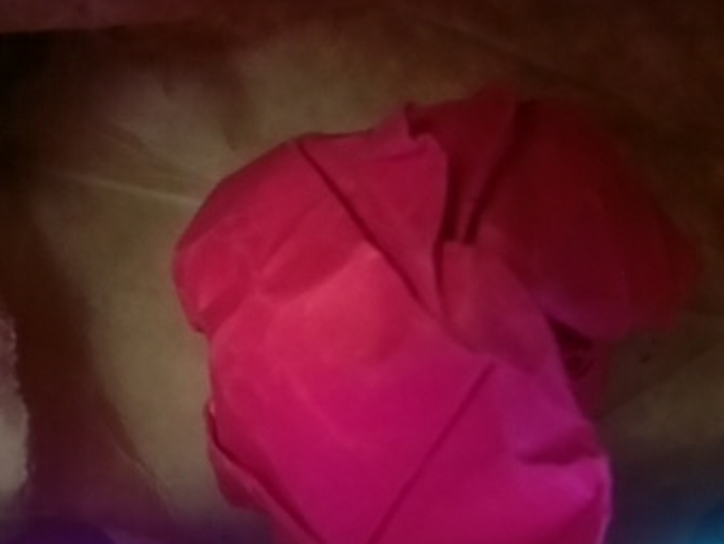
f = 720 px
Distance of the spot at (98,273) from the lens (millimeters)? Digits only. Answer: 106
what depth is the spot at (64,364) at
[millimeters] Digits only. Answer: 97
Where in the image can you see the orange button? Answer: Not visible.
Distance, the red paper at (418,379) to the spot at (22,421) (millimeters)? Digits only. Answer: 47
